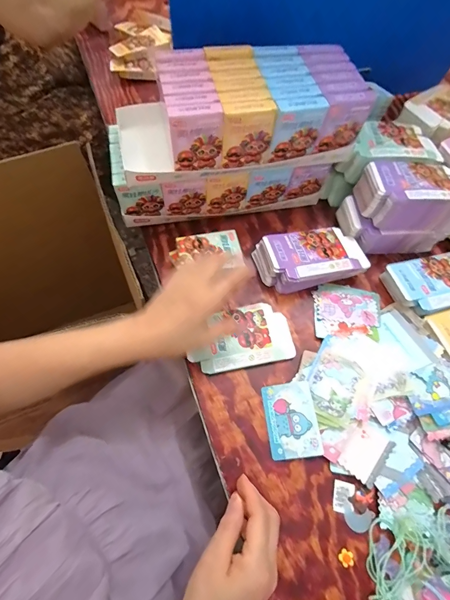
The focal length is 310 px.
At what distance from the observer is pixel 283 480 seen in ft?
1.22

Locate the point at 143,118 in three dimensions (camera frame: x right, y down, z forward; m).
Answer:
(-0.124, -0.277, 0.469)

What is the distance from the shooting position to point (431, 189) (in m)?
0.44

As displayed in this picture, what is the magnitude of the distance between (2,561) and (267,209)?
51.0 centimetres

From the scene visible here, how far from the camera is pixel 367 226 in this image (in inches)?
18.63

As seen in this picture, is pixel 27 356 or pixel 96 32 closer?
pixel 27 356

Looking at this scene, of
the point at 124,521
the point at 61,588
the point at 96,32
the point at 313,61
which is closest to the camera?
the point at 61,588

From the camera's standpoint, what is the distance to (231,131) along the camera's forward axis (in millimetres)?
383

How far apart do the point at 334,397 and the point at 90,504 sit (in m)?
0.31

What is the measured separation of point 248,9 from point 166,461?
790 mm

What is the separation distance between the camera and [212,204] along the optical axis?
19.70 inches

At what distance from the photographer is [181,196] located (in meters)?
0.47

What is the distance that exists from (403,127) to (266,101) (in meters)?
0.27

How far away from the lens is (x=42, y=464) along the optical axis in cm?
37.2

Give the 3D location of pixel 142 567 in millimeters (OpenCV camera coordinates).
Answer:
(-84, 271, 312)

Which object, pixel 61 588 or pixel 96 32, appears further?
pixel 96 32

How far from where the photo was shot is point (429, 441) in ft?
1.25

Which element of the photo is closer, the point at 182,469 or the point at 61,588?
the point at 61,588

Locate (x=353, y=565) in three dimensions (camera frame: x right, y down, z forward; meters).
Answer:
(0.142, 0.293, 0.340)

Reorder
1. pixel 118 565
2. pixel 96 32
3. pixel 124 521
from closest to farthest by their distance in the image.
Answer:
pixel 118 565 < pixel 124 521 < pixel 96 32

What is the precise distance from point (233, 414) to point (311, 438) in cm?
10.1

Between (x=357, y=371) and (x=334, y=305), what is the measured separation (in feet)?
0.34

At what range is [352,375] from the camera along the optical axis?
0.41 meters
